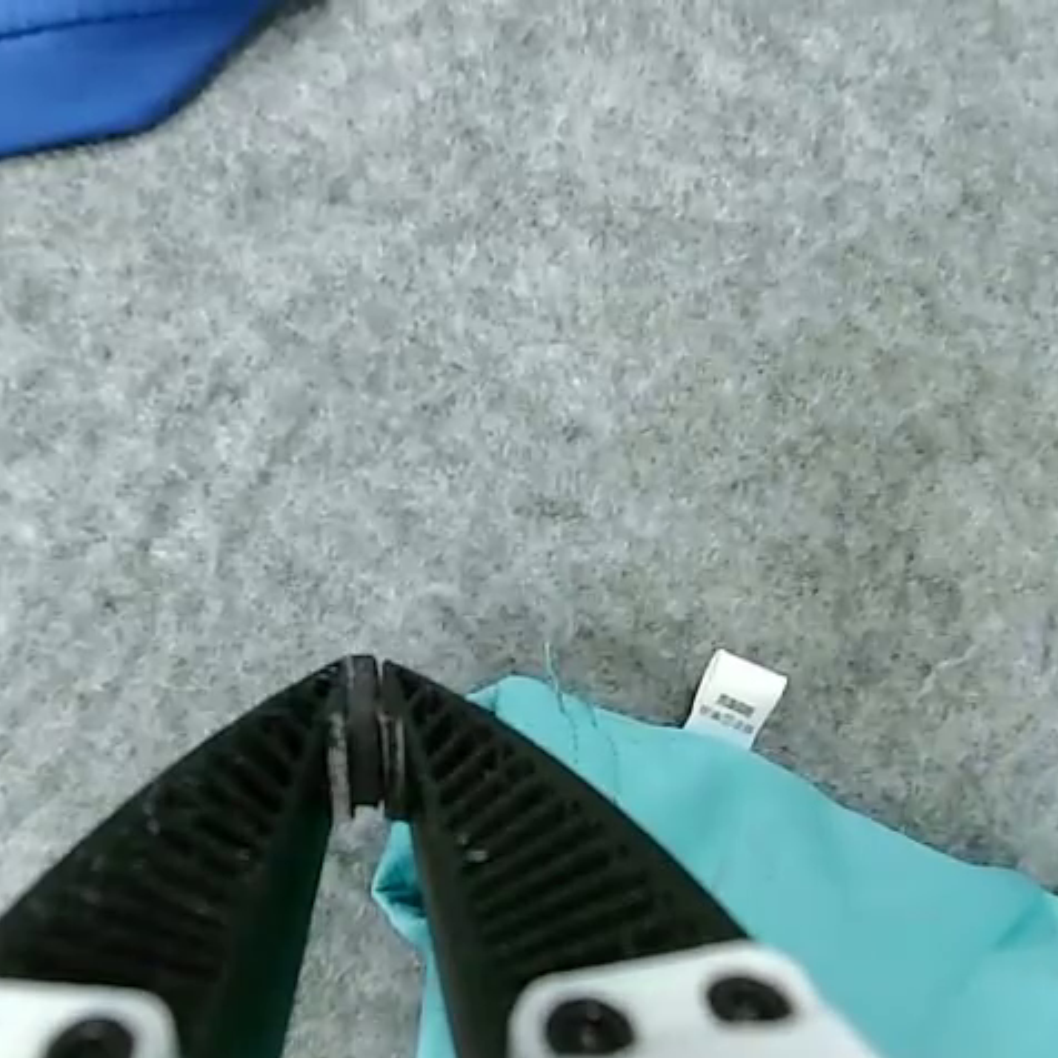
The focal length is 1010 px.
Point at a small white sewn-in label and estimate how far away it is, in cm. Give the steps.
Pixel: (734, 696)
Edges: (699, 687), (767, 715)
Apparent size = √((767 − 699)² + (715 − 687)²) = 74 px
True size ≈ 1.3 cm
Depth = focal length × true size / apparent size = 1010 × 1.3 / 74 = 17.7 cm
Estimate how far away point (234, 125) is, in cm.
16.1
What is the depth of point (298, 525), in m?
0.162
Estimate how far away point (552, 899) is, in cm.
8.8
